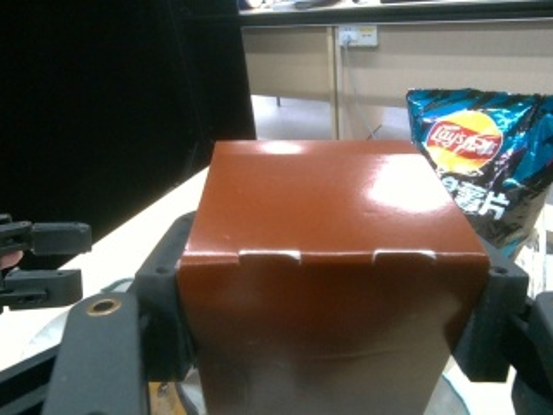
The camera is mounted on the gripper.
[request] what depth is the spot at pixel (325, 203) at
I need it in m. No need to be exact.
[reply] 0.08
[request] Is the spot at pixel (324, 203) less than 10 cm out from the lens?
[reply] Yes
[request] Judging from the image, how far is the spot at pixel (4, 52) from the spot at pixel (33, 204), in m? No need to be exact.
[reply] 0.45
